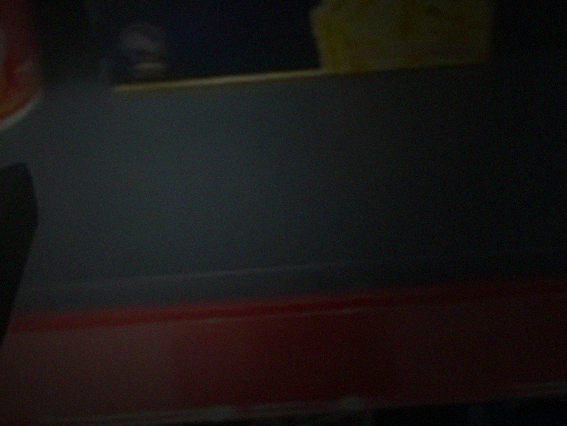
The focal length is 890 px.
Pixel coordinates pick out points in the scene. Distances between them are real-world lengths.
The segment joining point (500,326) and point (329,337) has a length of 53 mm.
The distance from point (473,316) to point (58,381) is 128 mm.
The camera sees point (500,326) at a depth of 269 mm.
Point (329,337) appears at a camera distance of 268 mm.
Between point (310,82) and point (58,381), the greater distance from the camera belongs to point (310,82).
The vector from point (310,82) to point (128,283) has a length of 130 mm.
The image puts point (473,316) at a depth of 267 mm.
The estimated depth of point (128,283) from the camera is 265 mm.
